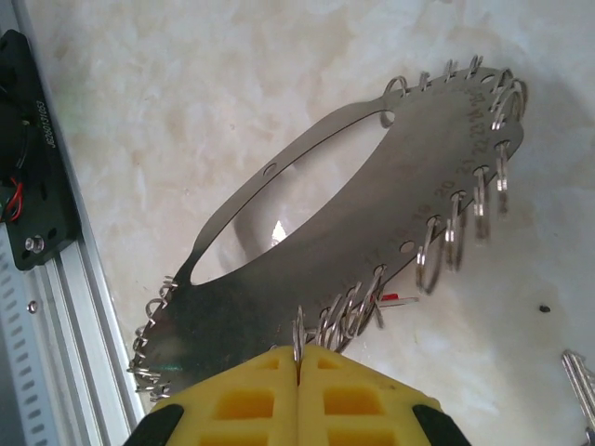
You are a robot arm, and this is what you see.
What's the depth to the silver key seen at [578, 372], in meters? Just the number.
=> 0.139
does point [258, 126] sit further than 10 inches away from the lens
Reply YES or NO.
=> NO.
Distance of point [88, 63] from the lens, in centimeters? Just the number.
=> 27.4
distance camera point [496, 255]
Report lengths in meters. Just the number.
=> 0.153
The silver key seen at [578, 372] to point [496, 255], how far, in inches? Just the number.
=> 2.0
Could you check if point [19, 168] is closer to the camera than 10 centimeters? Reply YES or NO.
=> NO.
